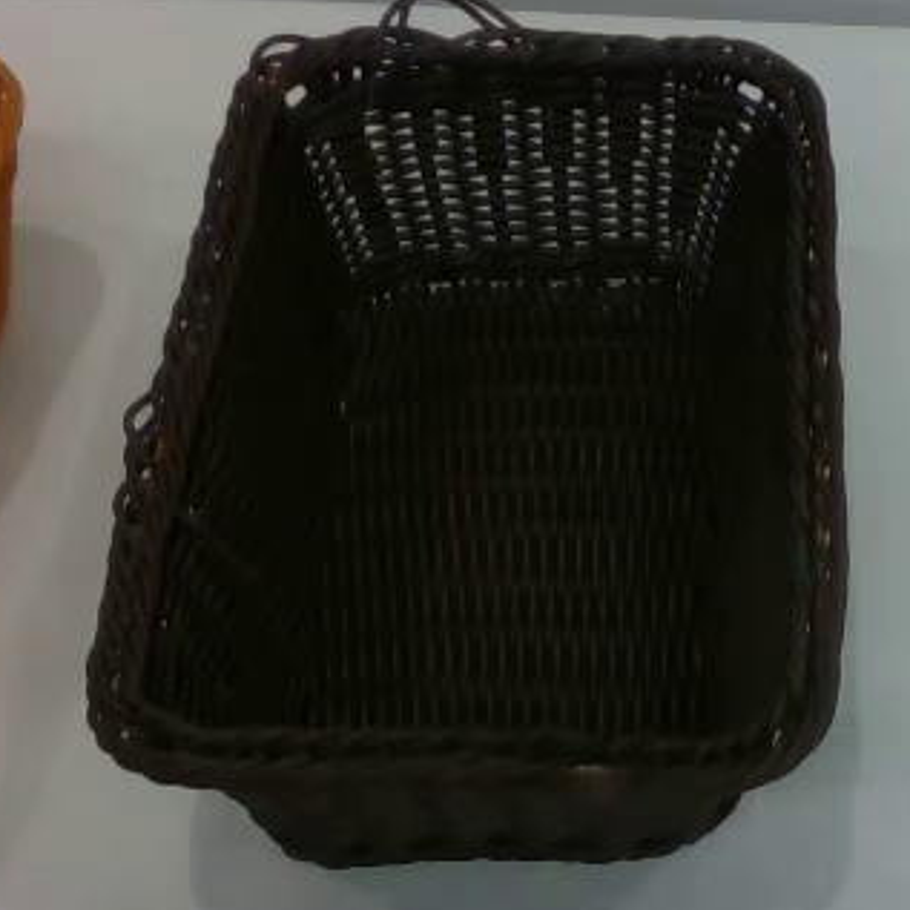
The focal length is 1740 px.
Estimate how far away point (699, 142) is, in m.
0.60
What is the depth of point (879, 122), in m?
0.70
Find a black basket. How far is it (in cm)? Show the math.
Location: (495, 432)
Edge pixels: (433, 861), (567, 33)
Size in pixels = √((567 − 433)² + (861 − 33)²) = 839 px
Real size ≈ 27.5 cm
Distance = focal length × real size ÷ size in pixels = 1740 × 27.5 ÷ 839 = 57.0 cm
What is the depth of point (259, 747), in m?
0.44
